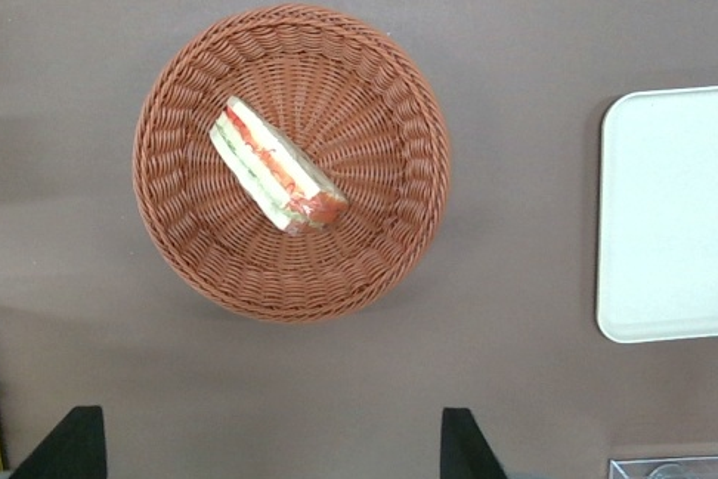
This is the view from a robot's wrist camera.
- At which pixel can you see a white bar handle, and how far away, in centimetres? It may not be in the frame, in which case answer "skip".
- skip
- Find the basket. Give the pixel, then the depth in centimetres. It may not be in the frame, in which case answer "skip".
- (176, 232), 56 cm
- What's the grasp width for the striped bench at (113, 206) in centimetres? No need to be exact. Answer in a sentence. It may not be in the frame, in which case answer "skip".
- skip
